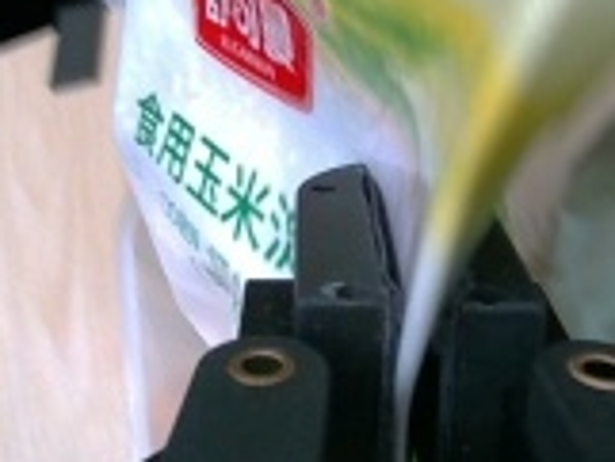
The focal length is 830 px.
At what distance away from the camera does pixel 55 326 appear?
28.5cm

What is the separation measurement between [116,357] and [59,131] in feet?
0.34

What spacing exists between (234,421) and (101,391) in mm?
216

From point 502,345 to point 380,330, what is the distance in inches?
0.44

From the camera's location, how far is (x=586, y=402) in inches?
2.62

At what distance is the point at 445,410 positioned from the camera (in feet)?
0.26

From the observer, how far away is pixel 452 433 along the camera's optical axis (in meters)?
0.08

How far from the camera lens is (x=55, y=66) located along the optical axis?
0.34m

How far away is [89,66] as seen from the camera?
0.34 meters

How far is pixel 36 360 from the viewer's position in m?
0.28

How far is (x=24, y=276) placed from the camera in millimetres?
298

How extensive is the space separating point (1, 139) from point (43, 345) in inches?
3.84

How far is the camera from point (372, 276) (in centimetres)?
8.2

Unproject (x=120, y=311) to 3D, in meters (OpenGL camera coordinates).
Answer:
(-0.063, -0.027, -0.282)

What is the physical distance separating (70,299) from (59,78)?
10.4 centimetres

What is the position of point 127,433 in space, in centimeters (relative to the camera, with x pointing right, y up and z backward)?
(-5.5, -6.2, -26.0)

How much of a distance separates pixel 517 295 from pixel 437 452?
0.02 m

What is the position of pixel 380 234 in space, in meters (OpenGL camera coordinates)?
(0.008, 0.000, -0.093)
